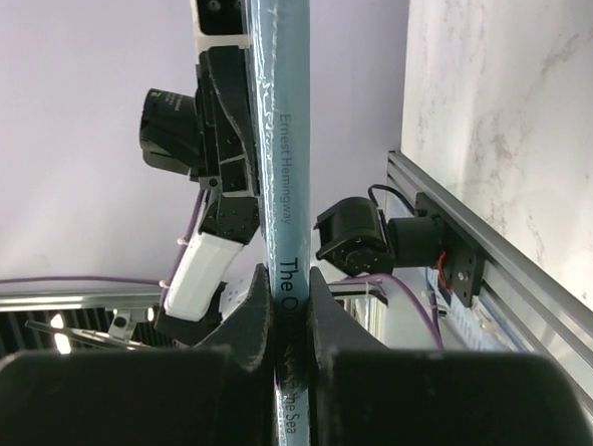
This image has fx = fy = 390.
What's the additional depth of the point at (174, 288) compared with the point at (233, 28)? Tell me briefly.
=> Roughly 214mm farther from the camera.
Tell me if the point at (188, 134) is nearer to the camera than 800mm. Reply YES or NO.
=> YES
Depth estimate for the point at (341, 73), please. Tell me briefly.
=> I'd say 704mm.
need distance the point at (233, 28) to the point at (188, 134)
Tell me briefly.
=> Roughly 108mm in a straight line.
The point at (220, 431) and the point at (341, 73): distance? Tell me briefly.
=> My estimate is 730mm.
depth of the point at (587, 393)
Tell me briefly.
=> Approximately 254mm.
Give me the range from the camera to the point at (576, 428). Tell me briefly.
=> Close to 30mm.
